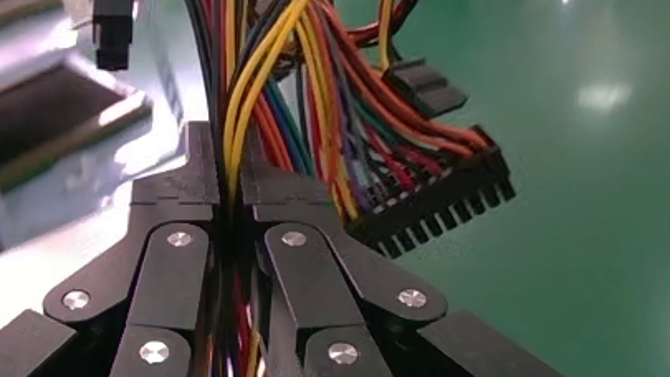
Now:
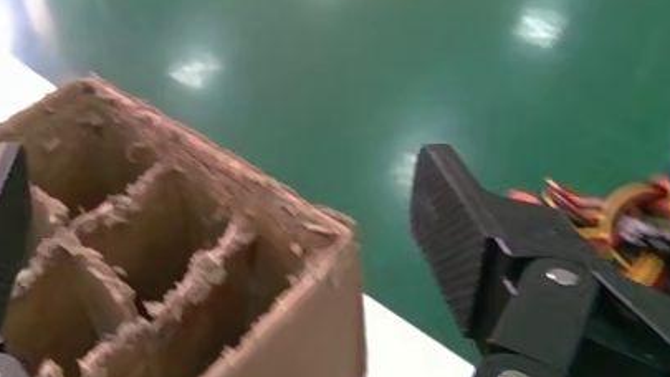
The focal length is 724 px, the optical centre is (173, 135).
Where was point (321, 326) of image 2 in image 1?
out of view
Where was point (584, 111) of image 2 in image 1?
out of view
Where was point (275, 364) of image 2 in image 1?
out of view
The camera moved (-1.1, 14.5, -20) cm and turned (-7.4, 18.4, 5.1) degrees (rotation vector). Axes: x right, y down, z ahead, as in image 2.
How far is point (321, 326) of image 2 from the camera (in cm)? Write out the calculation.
Match in image 1: out of view, so can't triangulate
Estimated depth ≈ 40.5 cm
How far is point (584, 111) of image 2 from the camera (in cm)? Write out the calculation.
Match in image 1: out of view, so can't triangulate
Estimated depth ≈ 191.8 cm
